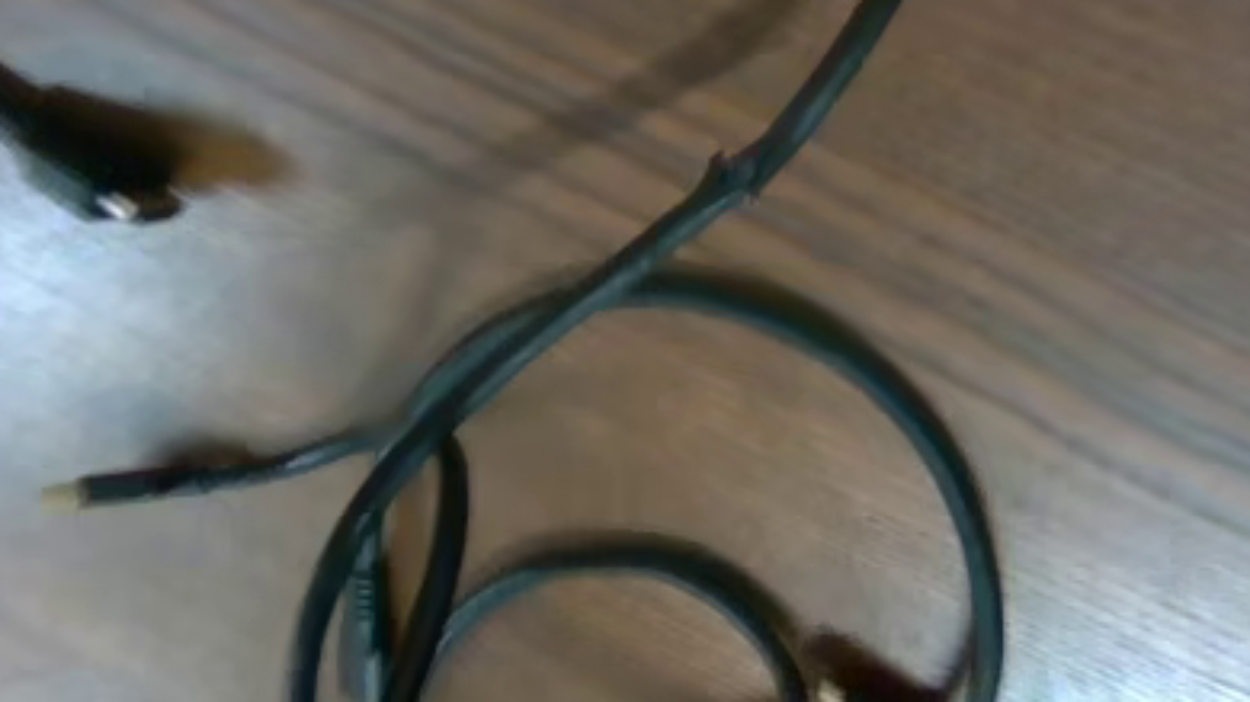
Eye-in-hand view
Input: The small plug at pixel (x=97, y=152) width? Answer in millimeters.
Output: 38 millimeters.
